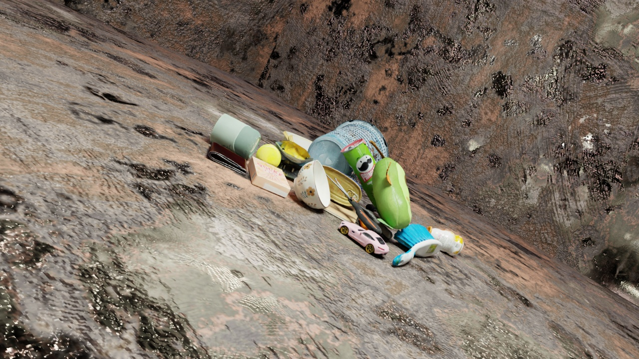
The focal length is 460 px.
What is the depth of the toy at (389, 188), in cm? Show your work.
Edge pixels: (383, 156), (397, 229)
Real size: about 18.6 cm
Size in the image = sqrt((397 - 383)^2 + (229 - 156)^2) = 74 px
Depth = focal length * real size / size in the image = 460 * 18.6 / 74 = 115.6 cm
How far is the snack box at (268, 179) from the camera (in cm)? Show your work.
Edge pixels: (247, 167), (290, 188)
Real size: about 11.3 cm
Size in the image = sqrt((290 - 247)^2 + (188 - 167)^2) = 48 px
Depth = focal length * real size / size in the image = 460 * 11.3 / 48 = 108.3 cm
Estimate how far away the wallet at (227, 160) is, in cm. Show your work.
Edge pixels: (207, 152), (246, 171)
Real size: about 10.2 cm
Size in the image = sqrt((246 - 207)^2 + (171 - 152)^2) = 43 px
Depth = focal length * real size / size in the image = 460 * 10.2 / 43 = 109.1 cm
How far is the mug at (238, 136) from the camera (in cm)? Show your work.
Edge pixels: (213, 126), (256, 148)
Real size: about 12.3 cm
Size in the image = sqrt((256 - 213)^2 + (148 - 126)^2) = 48 px
Depth = focal length * real size / size in the image = 460 * 12.3 / 48 = 117.9 cm
